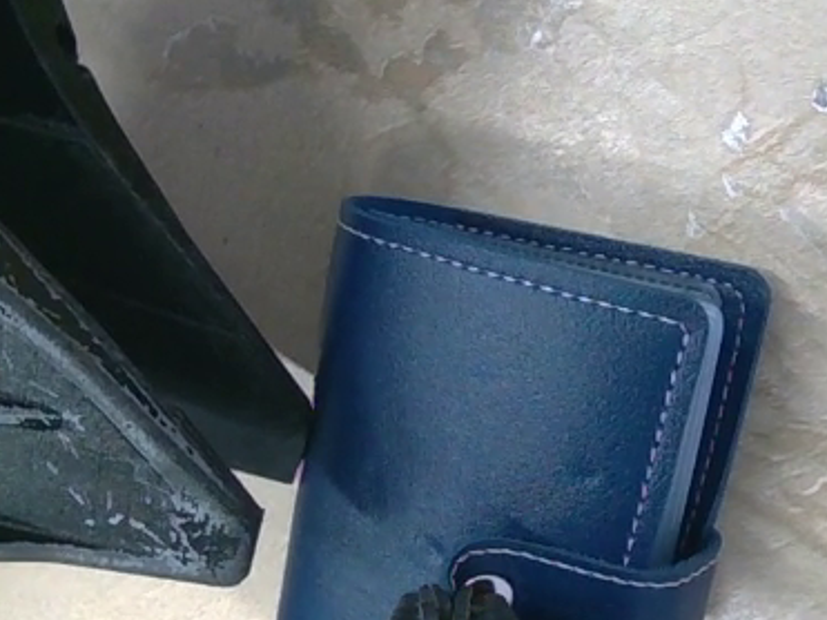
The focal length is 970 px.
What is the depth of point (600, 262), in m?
0.147
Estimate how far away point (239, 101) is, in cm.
19.7
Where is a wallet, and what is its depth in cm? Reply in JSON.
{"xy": [533, 378], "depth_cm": 14.6}
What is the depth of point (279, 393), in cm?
17.4
